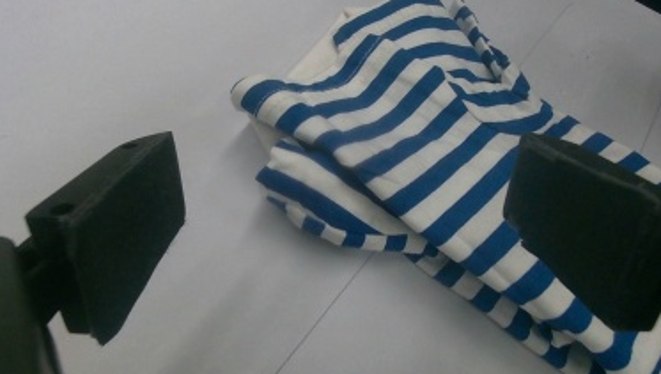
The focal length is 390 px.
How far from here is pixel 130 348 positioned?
137 mm

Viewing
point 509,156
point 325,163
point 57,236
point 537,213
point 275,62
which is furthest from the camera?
point 275,62

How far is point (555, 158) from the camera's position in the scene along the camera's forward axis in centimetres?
7.7

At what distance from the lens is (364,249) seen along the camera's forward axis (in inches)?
6.42

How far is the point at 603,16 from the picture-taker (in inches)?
12.65

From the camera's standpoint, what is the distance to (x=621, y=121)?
0.855 feet

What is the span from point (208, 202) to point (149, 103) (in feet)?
0.208

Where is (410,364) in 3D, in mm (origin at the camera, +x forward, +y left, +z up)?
(156, -32, -72)

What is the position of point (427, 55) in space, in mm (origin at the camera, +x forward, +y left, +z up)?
(205, -51, 70)

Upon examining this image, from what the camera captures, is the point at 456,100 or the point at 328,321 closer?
the point at 328,321

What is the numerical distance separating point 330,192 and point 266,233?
3.8 centimetres

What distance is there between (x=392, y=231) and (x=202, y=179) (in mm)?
89

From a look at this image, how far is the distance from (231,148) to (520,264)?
136mm

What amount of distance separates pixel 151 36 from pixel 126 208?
175mm

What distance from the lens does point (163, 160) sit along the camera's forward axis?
8.6cm

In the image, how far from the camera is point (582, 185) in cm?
7.2

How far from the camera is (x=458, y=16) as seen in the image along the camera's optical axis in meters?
0.247

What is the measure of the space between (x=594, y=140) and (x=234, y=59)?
19.6cm

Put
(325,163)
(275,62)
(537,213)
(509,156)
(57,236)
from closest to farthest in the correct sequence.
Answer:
(57,236) < (537,213) < (325,163) < (509,156) < (275,62)

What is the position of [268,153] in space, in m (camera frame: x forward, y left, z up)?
(0.186, 0.030, 0.016)

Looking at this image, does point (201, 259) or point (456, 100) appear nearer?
point (201, 259)

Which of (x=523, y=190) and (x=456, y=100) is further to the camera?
(x=456, y=100)

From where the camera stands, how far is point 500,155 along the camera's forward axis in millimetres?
185
